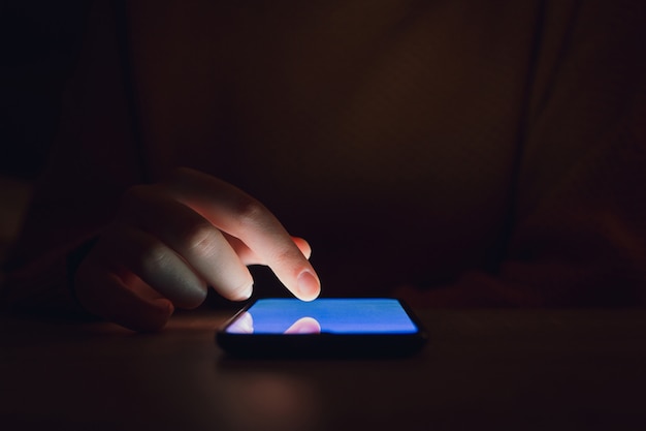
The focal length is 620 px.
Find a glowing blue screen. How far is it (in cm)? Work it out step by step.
Pixel: (325, 316)
Edges: (228, 327), (410, 318)
Apparent size = sqrt((410 - 228)**2 + (327 - 318)**2) = 182 px
True size ~ 6.9 cm
Depth = focal length * true size / apparent size = 620 * 6.9 / 182 = 23.5 cm
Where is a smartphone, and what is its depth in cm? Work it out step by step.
Pixel: (323, 329)
Edges: (216, 333), (422, 329)
Apparent size = sqrt((422 - 216)**2 + (333 - 329)**2) = 206 px
True size ~ 7.2 cm
Depth = focal length * true size / apparent size = 620 * 7.2 / 206 = 21.7 cm
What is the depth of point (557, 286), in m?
0.322
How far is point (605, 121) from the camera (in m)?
0.345
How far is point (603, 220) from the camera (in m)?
0.330
